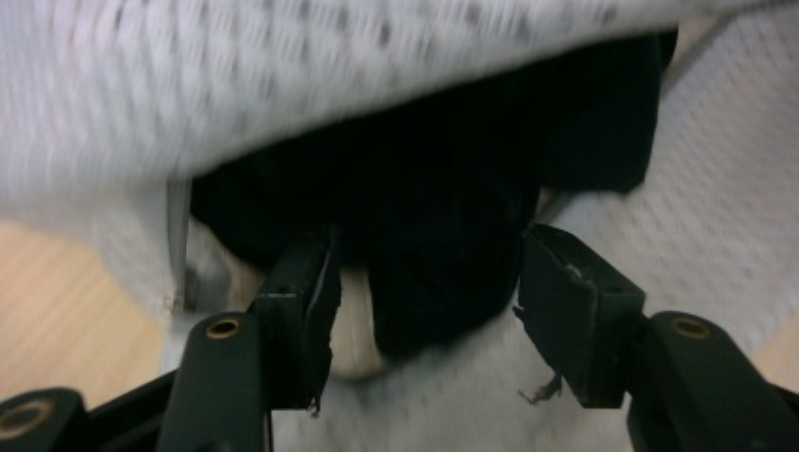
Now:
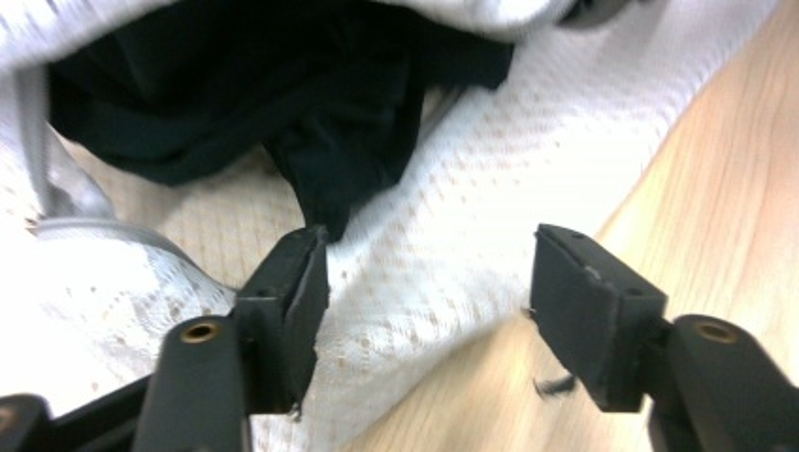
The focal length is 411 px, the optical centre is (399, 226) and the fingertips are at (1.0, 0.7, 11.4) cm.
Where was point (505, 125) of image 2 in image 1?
[632, 230]
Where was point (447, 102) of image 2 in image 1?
[571, 194]
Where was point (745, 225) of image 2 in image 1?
out of view
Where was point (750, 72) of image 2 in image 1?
out of view
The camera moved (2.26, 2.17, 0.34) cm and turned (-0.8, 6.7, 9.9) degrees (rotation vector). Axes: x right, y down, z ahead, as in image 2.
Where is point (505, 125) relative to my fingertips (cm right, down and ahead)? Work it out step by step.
Same point in image 1: (632, 230)
Lens distortion: small
With the camera's turn undone = (632, 230) rotated by (0.8, -6.7, -9.9) degrees = (569, 190)
Shift in y = 190 − 125 = 65 px
Pixels from centre = 190 − 226 = -36 px
Depth = (focal length × move down − pixels from centre × move ahead) / shift = (411 × 2.17 − (-36) × 0.34) / 65 = (891.87 − (-12.24)) / 65 = 904.11 / 65 = 13.9 cm
Right of the camera = (x − centre x) × depth / focal length = (505 − 399) × 13.9 / 411 = 3.6 cm
Down from the camera = (y − centre y) × depth / focal length = (125 − 226) × 13.9 / 411 = -3.4 cm
Offset = (right, down, depth) − fingertips = (3.6, -3.4, 13.9) − (1.0, 0.7, 11.4) = (2.6, -4.1, 2.5) cm
Between the fingers? no
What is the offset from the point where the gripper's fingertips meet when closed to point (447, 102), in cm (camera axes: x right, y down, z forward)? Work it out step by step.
Same point in image 1: (571, 194)
Lens distortion: small
With the camera's turn undone = (571, 194) rotated by (0.8, -6.7, -9.9) degrees = (509, 166)
Shift in y = 166 − 102 = 64 px
Pixels from centre = 166 − 226 = -60 px
Depth = (focal length × move down − pixels from centre × move ahead) / shift = (411 × 2.17 − (-60) × 0.34) / 64 = (891.87 − (-20.4)) / 64 = 912.27 / 64 = 14.3 cm
Right of the camera = (x − centre x) × depth / focal length = (447 − 399) × 14.3 / 411 = 1.7 cm
Down from the camera = (y − centre y) × depth / focal length = (102 − 226) × 14.3 / 411 = -4.3 cm
Offset = (right, down, depth) − fingertips = (1.7, -4.3, 14.3) − (1.0, 0.7, 11.4) = (0.7, -5.0, 2.9) cm
Between the fingers? no
